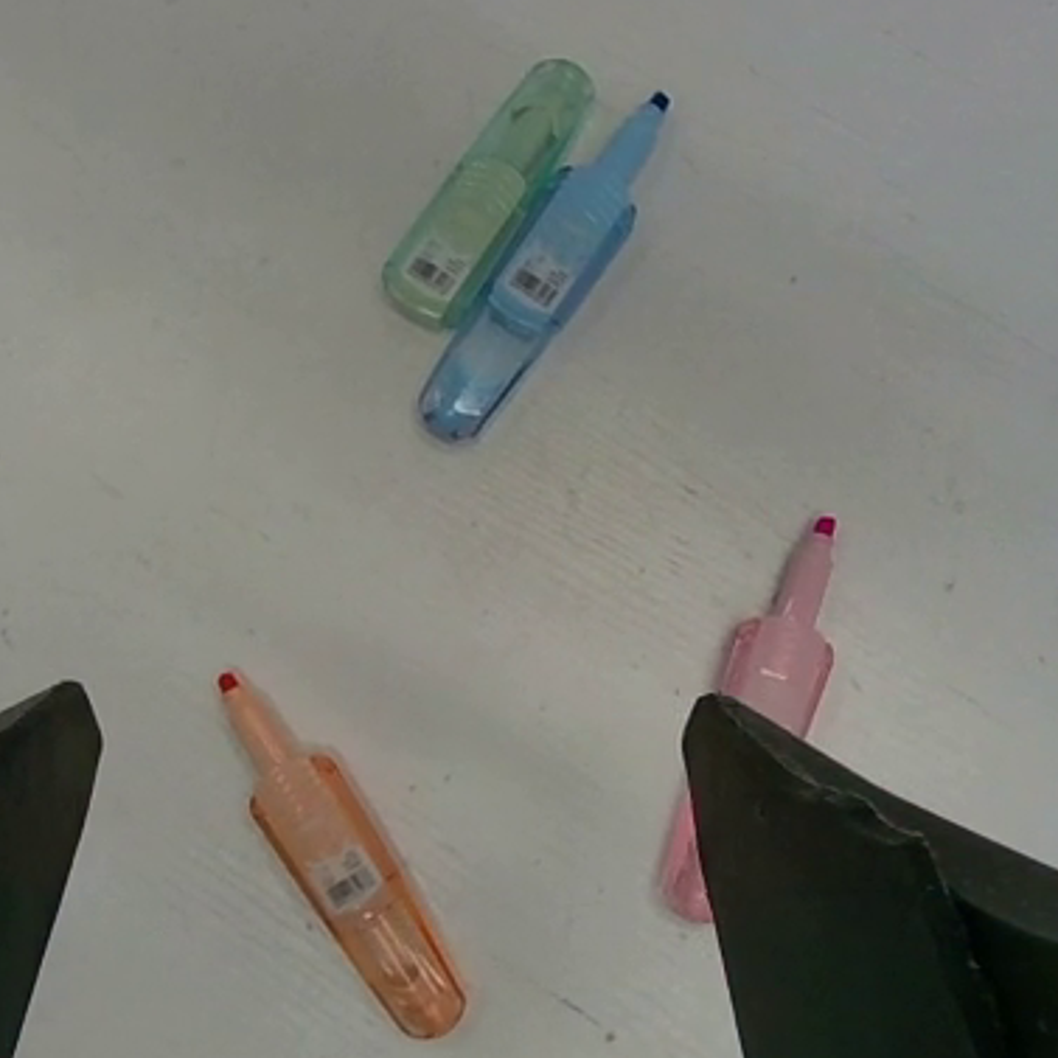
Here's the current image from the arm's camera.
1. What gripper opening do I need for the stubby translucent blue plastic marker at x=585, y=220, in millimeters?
24 millimeters
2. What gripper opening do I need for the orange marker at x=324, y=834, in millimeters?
27 millimeters
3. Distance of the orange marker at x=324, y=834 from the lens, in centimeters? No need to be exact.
30 centimeters
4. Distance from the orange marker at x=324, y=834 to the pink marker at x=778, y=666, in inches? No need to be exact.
5 inches
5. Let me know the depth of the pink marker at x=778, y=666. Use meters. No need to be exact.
0.30 meters
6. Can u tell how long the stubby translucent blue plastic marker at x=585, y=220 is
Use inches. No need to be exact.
5 inches
